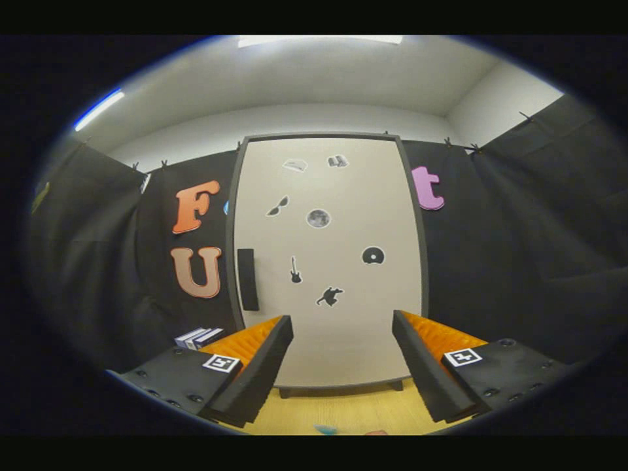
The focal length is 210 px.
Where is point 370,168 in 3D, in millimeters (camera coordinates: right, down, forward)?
(123, -174, 447)

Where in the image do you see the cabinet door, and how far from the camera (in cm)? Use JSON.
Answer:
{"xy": [328, 261], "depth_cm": 40.2}

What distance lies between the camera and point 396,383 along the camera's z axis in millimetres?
417

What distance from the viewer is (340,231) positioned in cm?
41.4

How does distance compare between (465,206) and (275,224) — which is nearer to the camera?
(275,224)

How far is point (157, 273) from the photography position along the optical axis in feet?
3.245

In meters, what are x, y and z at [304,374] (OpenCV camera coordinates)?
(-0.030, 0.333, 0.361)

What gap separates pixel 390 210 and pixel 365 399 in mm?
555

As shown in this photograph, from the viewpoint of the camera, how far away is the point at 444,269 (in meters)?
0.925

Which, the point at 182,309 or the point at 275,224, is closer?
the point at 275,224

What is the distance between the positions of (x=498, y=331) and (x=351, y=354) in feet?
3.588

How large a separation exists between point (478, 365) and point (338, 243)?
361 mm

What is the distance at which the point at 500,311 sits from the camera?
78.3 cm

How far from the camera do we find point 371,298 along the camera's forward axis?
38.3cm

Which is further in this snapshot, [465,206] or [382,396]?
[465,206]

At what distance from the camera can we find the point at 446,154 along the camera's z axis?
107.4 centimetres

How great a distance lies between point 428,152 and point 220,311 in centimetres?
155.5

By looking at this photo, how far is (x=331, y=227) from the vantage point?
1.365 ft
